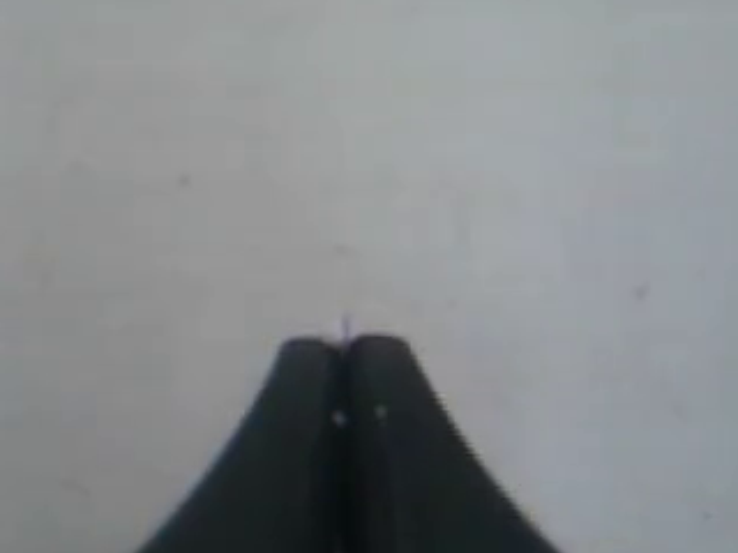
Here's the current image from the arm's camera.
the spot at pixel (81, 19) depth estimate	23.2 centimeters
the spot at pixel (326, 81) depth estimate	23.3 centimeters
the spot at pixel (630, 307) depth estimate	23.6 centimeters
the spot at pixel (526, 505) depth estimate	23.8 centimeters
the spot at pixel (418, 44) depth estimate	23.2 centimeters
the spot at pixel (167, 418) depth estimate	23.6 centimeters
